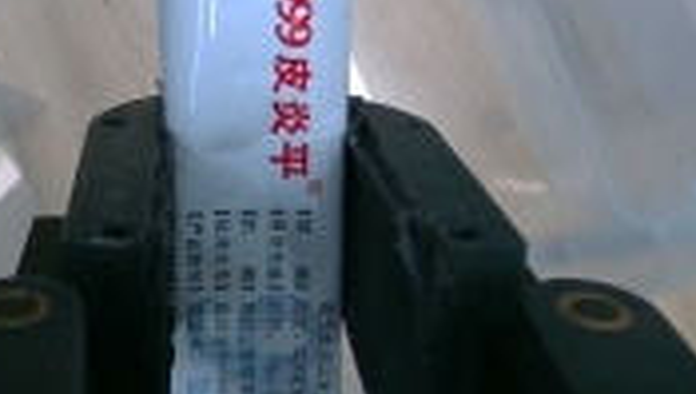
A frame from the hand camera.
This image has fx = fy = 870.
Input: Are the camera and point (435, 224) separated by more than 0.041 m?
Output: Yep
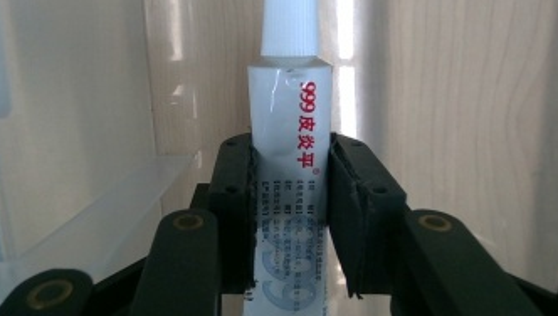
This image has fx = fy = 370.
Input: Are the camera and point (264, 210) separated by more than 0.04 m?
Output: Yep
